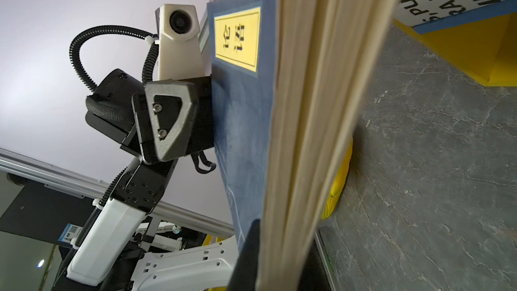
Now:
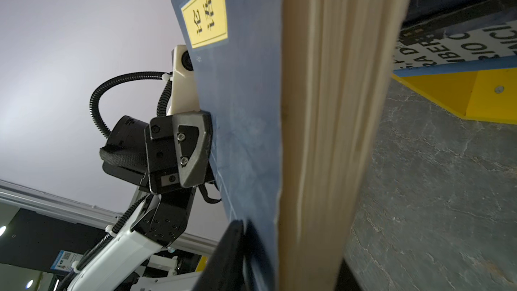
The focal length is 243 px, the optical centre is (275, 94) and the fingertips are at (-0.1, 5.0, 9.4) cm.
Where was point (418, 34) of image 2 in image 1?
out of view
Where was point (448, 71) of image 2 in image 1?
[477, 19]
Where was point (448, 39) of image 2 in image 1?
out of view
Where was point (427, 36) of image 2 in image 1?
out of view
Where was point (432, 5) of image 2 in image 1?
out of view
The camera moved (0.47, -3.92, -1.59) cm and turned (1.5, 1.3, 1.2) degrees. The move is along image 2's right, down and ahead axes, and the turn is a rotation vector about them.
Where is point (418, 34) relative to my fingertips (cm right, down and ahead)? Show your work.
Same point in image 1: out of view, so can't triangulate
Depth by eye ≈ 19.4 cm
Right of the camera ≈ 11.5 cm
Down from the camera ≈ -4.5 cm
From the fingertips = (right, down, depth) − fingertips = (11.5, -4.5, 19.4) − (-0.1, 5.0, 9.4) = (11.6, -9.5, 10.0) cm
Would the fingertips close on that exact spot? no
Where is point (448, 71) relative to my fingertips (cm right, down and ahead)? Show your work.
Same point in image 1: (477, 19)
Lens distortion: small
Corrected for the turn = (477, 19) rotated by (-1.5, -1.3, -1.2) degrees = (465, 23)
Shift in y = 23 − 71 = -48 px
Pixels from centre = 23 − 94 = -71 px
Depth = (focal length × move down − pixels from centre × move ahead) ÷ shift = (243 × (-3.92) − (-71) × (-1.59)) ÷ (-48) = (-952.56 − 112.89) ÷ (-48) = -1065.45 ÷ (-48) = 22.2 cm
Right of the camera = (x − centre x) × depth ÷ focal length = (448 − 275) × 22.2 ÷ 243 = 15.8 cm
Down from the camera = (y − centre y) × depth ÷ focal length = (71 − 94) × 22.2 ÷ 243 = -2.1 cm
From the fingertips = (right, down, depth) − fingertips = (15.8, -2.1, 22.2) − (-0.1, 5.0, 9.4) = (15.9, -7.1, 12.8) cm
Would the fingertips close on that exact spot? no
